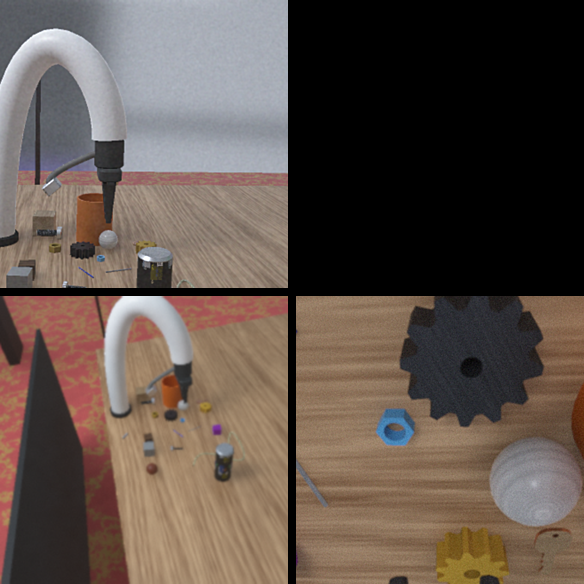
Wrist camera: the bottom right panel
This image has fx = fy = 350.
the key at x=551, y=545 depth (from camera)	229 mm.
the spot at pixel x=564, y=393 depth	165 mm.
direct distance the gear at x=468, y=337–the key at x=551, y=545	161 mm.
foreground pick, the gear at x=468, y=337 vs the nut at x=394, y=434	The gear.
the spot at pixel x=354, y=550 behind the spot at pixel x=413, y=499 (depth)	32 mm.
